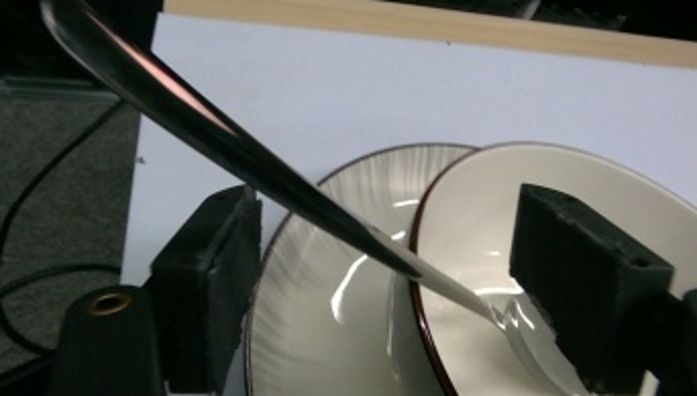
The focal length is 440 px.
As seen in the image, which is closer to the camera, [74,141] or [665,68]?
[665,68]

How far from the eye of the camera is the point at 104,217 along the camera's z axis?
92.1 cm

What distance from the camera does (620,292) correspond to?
6.8 centimetres

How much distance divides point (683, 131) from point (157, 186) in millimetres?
369

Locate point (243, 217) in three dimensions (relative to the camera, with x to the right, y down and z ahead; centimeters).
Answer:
(-2.0, 0.4, 8.5)

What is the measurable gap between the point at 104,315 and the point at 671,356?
8.3cm

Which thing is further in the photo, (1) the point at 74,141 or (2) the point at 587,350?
(1) the point at 74,141

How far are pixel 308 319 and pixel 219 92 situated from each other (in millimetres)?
147

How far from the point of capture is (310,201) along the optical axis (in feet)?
0.203

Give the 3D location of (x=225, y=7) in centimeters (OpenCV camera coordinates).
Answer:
(-9.5, -14.7, 33.6)

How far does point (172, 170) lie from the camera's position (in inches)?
7.92

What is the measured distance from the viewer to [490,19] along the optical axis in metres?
0.422

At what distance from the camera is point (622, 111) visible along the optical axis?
33.0cm

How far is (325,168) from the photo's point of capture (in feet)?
0.741

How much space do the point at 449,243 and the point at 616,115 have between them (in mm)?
267

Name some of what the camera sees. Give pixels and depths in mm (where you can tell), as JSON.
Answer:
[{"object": "bowl", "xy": [618, 196], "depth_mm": 149}, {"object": "saucer", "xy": [325, 311], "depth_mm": 156}, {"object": "metal spoon", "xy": [253, 160]}]

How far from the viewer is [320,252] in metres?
0.162

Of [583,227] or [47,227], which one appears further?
[47,227]
